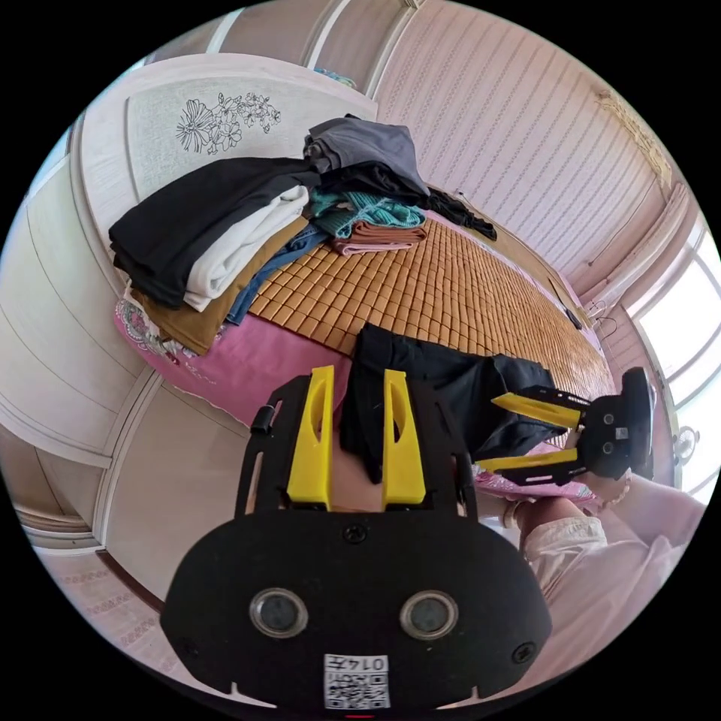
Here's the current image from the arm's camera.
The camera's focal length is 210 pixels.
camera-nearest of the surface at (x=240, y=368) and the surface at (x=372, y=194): The surface at (x=240, y=368).
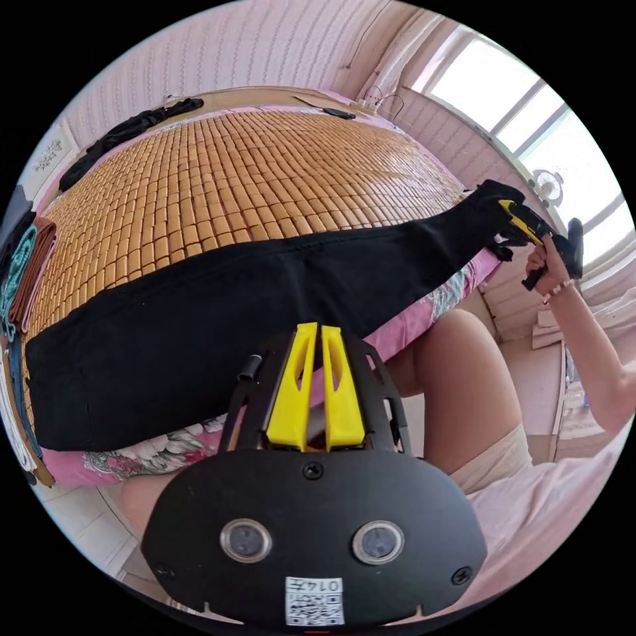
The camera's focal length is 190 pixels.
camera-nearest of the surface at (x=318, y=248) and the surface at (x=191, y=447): The surface at (x=191, y=447).
